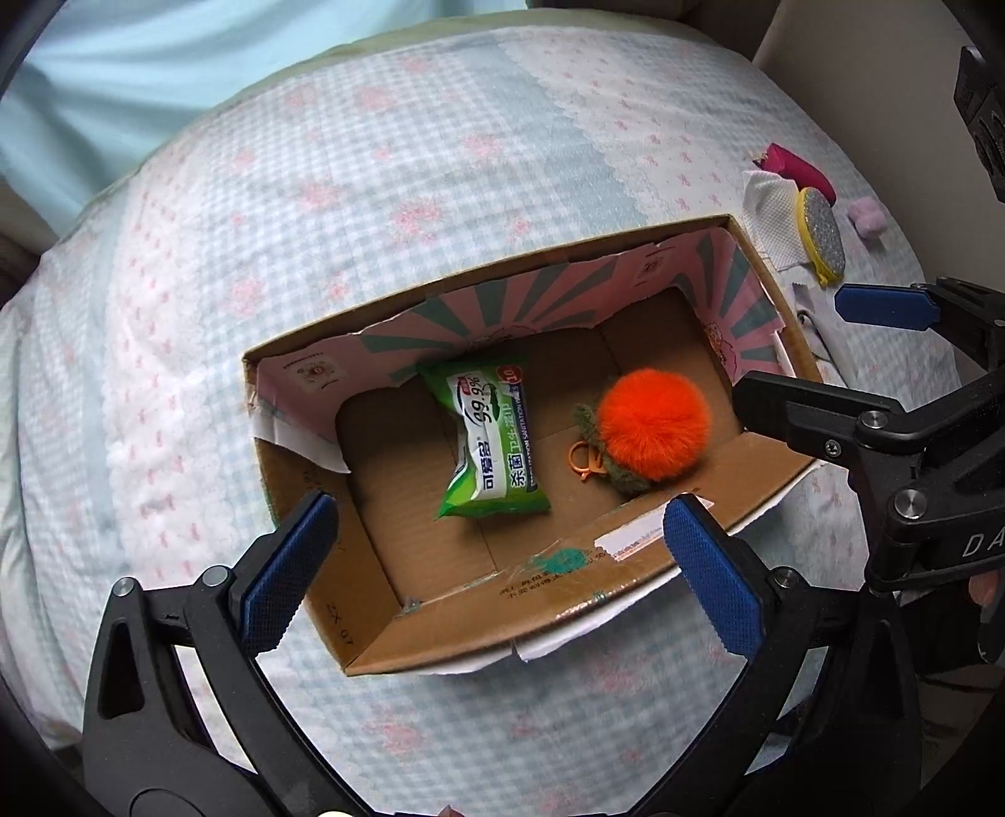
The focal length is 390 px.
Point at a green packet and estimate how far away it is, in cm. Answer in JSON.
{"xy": [494, 475], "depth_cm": 21.8}
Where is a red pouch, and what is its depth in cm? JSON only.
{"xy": [776, 160], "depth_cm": 32.4}
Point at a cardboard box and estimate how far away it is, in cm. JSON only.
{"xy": [413, 588], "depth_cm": 23.5}
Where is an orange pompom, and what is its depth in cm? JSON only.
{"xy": [654, 418], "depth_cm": 21.8}
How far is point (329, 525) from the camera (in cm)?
10.5
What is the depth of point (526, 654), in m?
0.154
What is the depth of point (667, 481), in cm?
24.5
